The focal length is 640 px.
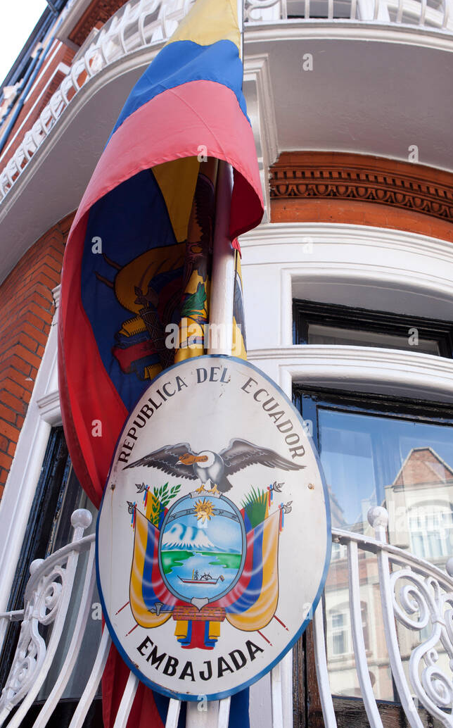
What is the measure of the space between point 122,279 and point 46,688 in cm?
207

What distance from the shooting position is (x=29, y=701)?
79.0 inches

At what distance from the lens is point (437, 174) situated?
4.47 metres

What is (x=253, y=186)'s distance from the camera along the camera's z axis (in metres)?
2.30

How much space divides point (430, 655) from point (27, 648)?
140 cm

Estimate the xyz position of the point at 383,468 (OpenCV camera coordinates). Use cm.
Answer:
(84, 56, 347)

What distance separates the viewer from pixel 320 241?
13.6ft

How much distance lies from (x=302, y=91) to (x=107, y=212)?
202cm

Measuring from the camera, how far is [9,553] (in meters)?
3.59

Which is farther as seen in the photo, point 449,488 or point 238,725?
point 449,488

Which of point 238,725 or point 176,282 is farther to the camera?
point 176,282

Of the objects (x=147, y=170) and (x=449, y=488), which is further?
(x=449, y=488)

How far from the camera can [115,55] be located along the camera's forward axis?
18.1 ft

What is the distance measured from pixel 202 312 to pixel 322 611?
43.2 inches

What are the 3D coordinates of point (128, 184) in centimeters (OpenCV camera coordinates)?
(-43, -78, 279)

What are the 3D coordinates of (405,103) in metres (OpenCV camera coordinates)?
(1.13, -1.65, 4.12)

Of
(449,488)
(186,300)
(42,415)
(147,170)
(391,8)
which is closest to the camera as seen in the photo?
(186,300)

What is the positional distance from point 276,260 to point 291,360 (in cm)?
78

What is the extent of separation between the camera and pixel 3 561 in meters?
3.58

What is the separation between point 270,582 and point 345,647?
1.20 m

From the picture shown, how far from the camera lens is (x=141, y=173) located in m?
2.88

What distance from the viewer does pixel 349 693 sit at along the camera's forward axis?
2734mm

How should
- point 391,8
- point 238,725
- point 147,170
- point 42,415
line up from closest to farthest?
1. point 238,725
2. point 147,170
3. point 42,415
4. point 391,8
